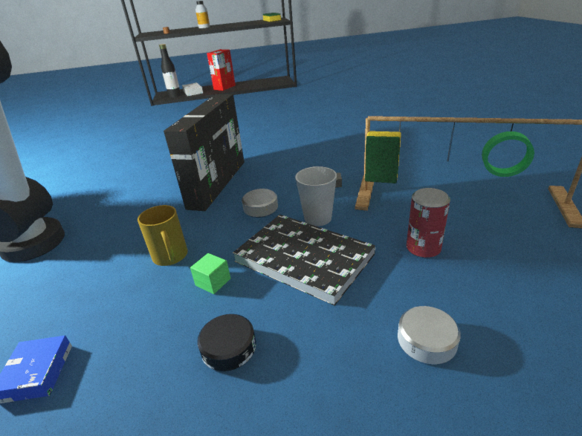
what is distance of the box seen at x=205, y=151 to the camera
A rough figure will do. 91 centimetres
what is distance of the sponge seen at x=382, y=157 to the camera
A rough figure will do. 84 centimetres
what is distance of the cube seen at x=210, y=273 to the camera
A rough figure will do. 66 centimetres
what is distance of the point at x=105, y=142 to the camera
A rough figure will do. 140 centimetres
